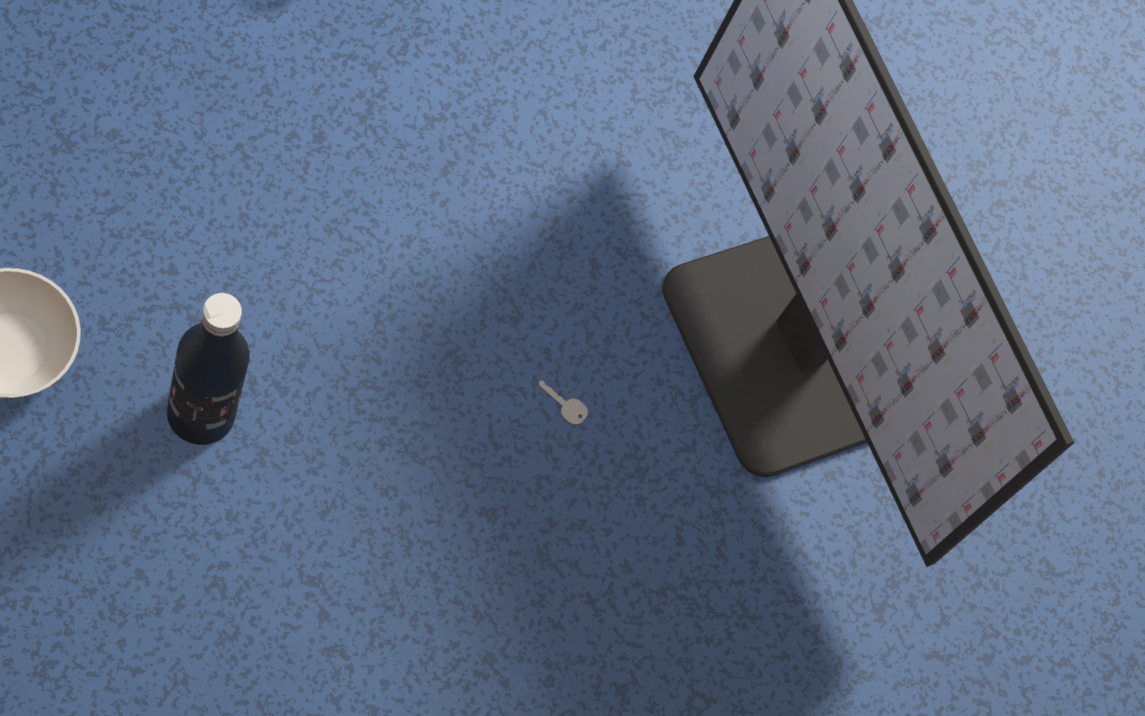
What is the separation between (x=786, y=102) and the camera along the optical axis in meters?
2.126

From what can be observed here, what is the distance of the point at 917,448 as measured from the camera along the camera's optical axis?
82.56 inches

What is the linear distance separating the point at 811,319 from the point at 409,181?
0.398m

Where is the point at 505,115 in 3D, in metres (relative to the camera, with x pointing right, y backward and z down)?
(-0.063, -2.339, -0.230)

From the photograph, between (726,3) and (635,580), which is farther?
(726,3)

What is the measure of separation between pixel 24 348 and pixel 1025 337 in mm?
941

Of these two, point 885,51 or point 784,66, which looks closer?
point 784,66

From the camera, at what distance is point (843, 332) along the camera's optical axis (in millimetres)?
2161

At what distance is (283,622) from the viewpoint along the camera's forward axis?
210.8 centimetres

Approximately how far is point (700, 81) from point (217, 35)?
0.455 meters

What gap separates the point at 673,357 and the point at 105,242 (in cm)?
52.8

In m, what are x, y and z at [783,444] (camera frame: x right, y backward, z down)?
(0.194, -2.260, 0.079)

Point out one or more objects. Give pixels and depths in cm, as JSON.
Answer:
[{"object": "key", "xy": [567, 406], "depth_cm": 223.6}, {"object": "monitor", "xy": [854, 285], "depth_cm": 211.2}]

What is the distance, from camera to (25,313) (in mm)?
2157

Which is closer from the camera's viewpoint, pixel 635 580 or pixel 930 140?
pixel 635 580

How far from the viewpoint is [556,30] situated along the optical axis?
7.828 ft

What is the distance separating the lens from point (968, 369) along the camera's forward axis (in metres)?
1.972

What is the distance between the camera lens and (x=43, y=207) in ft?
7.232
